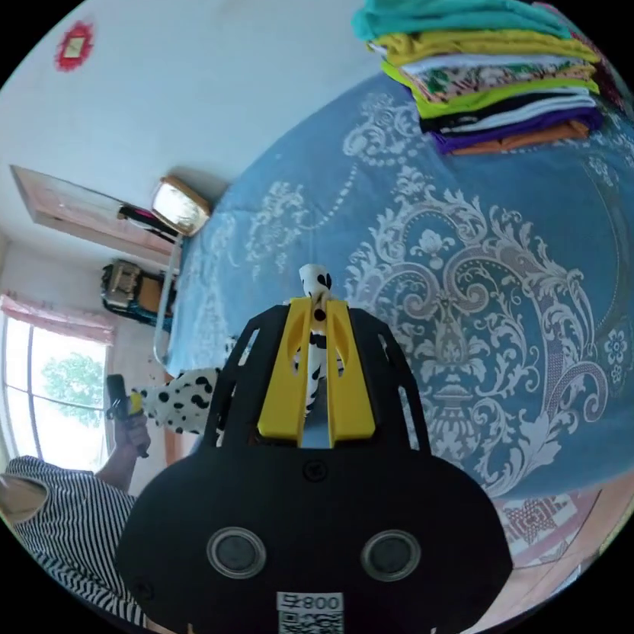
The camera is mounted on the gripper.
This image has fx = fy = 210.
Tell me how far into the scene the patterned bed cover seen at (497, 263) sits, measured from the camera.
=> 247 mm
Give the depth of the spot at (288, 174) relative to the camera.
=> 684 mm
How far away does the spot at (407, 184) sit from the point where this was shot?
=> 367 mm
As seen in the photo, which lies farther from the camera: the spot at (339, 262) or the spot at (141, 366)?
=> the spot at (141, 366)
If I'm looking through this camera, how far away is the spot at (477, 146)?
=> 246 mm
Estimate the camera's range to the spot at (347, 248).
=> 451 mm
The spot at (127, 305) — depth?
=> 2376 mm
